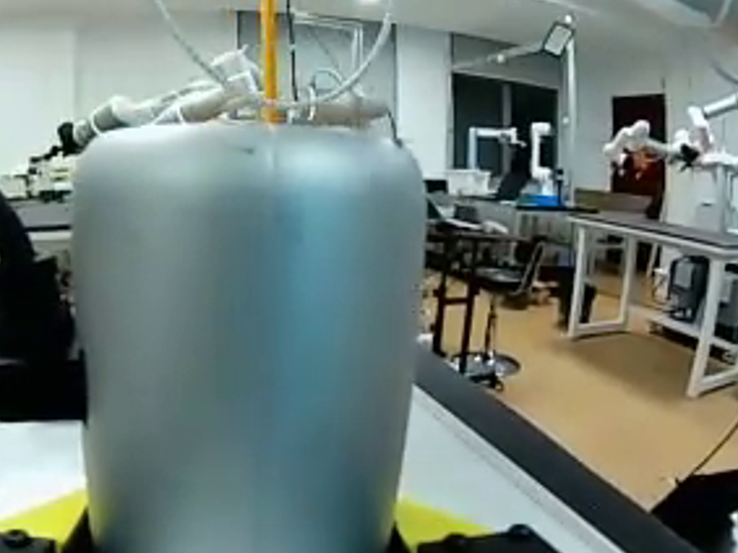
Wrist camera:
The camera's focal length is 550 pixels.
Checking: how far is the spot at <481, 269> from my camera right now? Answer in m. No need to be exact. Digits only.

2.8

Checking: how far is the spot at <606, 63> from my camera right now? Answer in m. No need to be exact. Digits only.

5.9

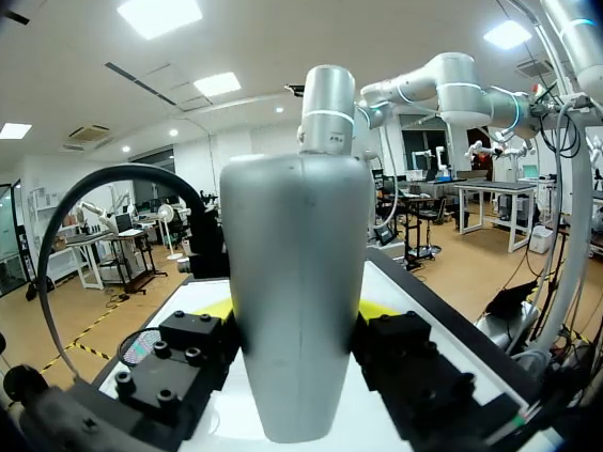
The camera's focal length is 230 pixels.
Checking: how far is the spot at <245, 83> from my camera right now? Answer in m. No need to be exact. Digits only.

2.9

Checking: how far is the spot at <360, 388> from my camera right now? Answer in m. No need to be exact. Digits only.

0.2

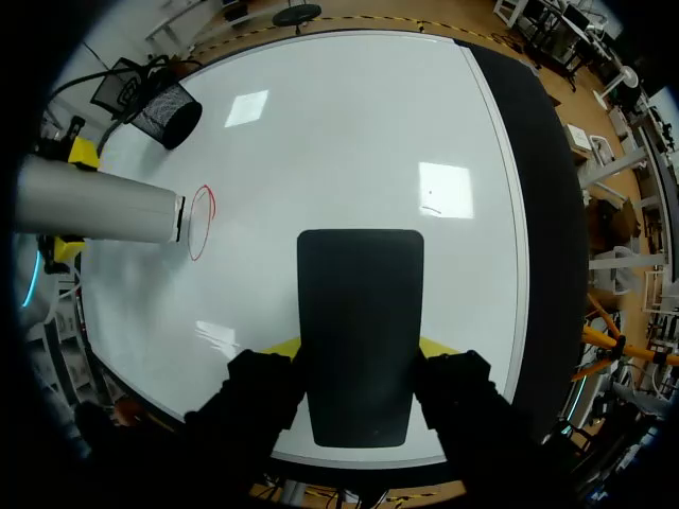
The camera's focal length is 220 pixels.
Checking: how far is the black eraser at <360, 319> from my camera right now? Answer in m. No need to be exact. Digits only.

0.1

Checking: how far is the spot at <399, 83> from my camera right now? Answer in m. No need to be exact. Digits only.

0.2

